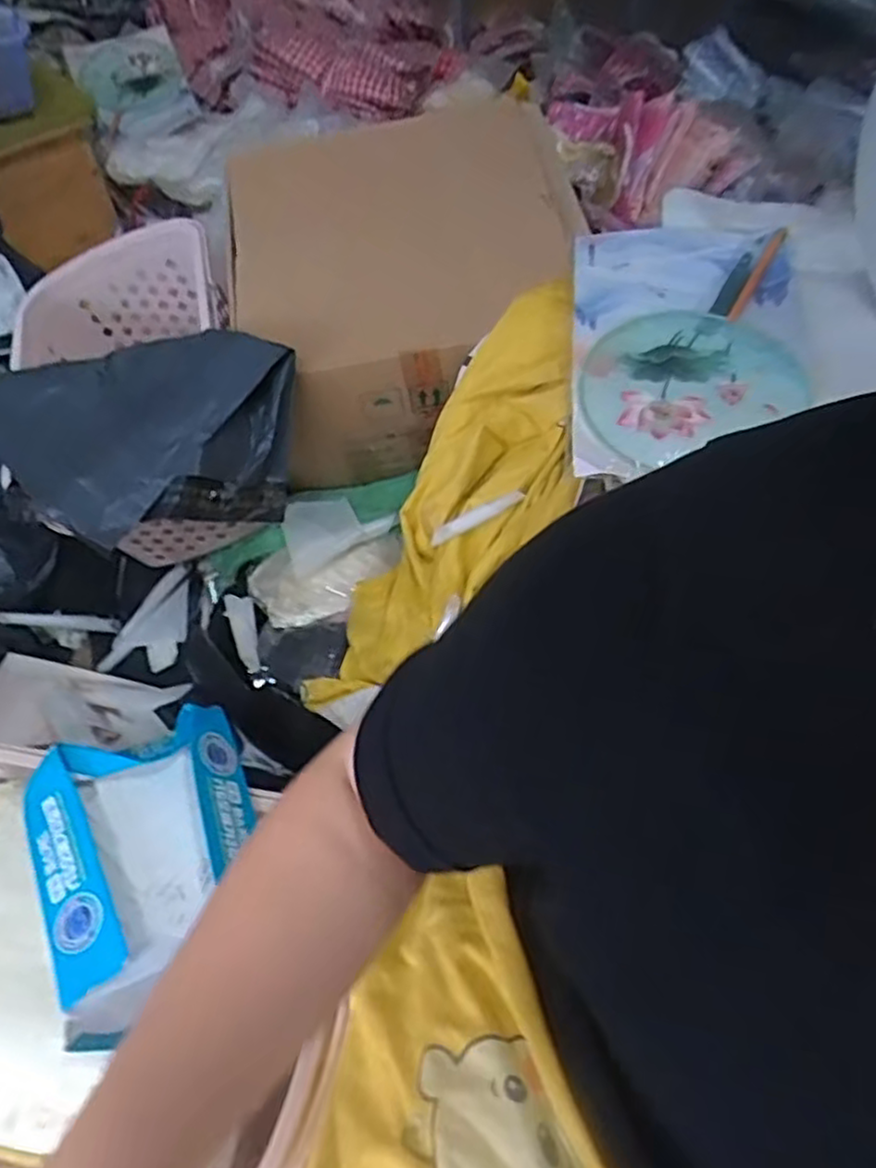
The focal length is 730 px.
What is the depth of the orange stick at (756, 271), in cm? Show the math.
Opposite edges: (782, 229), (731, 321)
Real span ≈ 10.4 cm
Apparent span = √((782 − 731)² + (321 − 229)²) = 105 px
Depth = focal length × real span / apparent span = 730 × 10.4 / 105 = 72.3 cm
